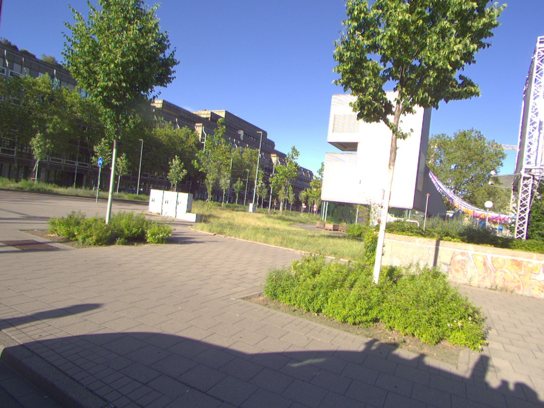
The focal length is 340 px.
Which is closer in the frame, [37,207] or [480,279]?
[480,279]

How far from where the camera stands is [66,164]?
6583cm

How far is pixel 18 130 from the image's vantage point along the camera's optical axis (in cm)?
5047

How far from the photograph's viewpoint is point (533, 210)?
13.6m

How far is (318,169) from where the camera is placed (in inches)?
1896

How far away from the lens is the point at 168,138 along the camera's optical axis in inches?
2775

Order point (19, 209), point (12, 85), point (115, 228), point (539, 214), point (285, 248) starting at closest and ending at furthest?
point (115, 228)
point (285, 248)
point (539, 214)
point (19, 209)
point (12, 85)

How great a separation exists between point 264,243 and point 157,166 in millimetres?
63972

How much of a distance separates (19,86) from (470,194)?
7791cm

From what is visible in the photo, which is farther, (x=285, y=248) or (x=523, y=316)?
(x=285, y=248)

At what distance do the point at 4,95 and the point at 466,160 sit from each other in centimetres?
8153

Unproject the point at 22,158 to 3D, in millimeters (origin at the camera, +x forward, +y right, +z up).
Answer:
(60474, -42854, 7437)

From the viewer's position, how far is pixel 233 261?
24.6ft

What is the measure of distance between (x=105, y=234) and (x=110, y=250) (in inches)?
26.6

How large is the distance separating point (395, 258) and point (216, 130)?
2075 cm

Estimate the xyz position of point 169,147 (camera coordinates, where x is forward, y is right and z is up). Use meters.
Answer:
(76.88, -22.82, 12.18)

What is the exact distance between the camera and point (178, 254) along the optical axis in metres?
7.65

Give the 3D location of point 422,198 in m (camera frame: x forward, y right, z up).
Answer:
(34.69, 15.94, 0.58)

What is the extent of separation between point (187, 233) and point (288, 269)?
560cm

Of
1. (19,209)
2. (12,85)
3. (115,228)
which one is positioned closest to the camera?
(115,228)

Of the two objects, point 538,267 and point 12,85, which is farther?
point 12,85

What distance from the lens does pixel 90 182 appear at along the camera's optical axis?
6543 cm

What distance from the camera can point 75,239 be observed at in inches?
313
